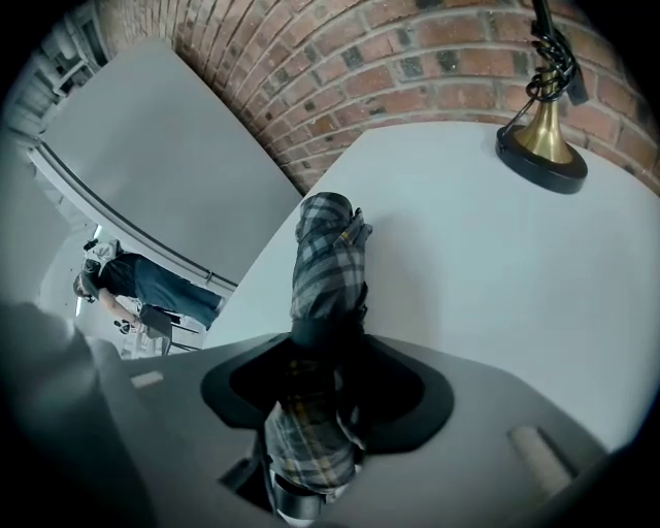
I want to know how far the white table at pixel (465,277) is from the camera. (in inches) Number only. It may not be in the frame, in which case answer "none".
4.0
Range to pixel (338,171)? (in inches) Number only.
10.6
Check which of pixel (421,268) and pixel (223,292) is farther from the camera.
pixel (223,292)
